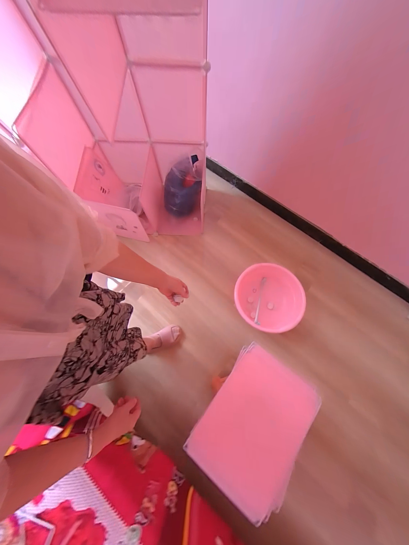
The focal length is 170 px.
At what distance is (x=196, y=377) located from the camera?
976mm

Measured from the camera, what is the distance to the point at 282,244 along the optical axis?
1.321m

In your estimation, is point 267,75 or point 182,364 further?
point 182,364

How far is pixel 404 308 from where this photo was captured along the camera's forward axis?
1134mm

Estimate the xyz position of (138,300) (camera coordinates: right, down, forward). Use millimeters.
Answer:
(-437, 188, 1155)

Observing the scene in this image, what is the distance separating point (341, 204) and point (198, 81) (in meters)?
1.272

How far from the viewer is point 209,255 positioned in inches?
49.28

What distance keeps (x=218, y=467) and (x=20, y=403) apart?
788mm

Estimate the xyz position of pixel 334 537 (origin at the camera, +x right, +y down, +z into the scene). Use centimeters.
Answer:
(65.6, 134.3, 88.3)

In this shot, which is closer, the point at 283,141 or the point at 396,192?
the point at 283,141

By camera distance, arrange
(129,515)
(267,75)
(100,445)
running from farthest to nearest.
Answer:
(267,75) > (129,515) > (100,445)

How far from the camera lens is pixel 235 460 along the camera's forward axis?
0.679 m

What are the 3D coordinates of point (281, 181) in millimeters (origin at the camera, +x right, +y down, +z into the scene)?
(546, -646, 1237)

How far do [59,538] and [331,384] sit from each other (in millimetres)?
1262

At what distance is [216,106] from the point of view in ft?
3.162

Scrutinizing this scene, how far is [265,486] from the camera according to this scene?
63.9 centimetres

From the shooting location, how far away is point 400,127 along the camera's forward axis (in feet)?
2.887

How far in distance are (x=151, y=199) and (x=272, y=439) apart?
1664 mm

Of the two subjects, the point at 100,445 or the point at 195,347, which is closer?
the point at 100,445

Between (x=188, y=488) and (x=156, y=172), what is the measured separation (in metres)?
1.710

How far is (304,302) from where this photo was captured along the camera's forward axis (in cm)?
98.6

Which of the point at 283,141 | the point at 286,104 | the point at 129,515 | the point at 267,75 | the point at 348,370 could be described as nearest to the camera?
the point at 129,515

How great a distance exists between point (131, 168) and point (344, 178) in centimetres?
149.9
